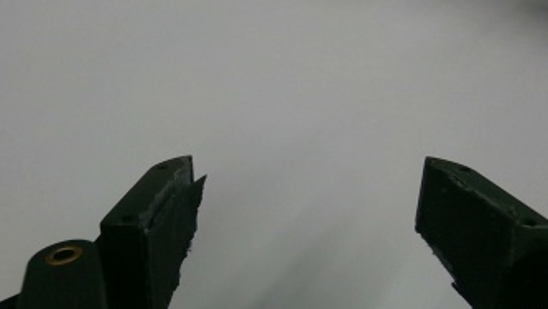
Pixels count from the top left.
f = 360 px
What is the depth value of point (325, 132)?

About 22.9 cm

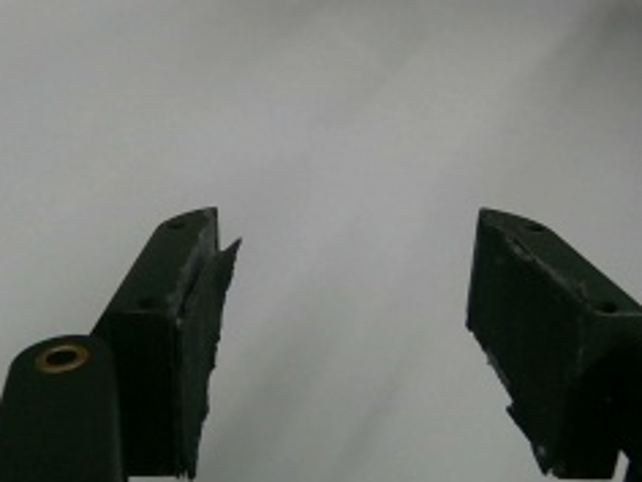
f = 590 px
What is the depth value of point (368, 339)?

About 20.5 cm

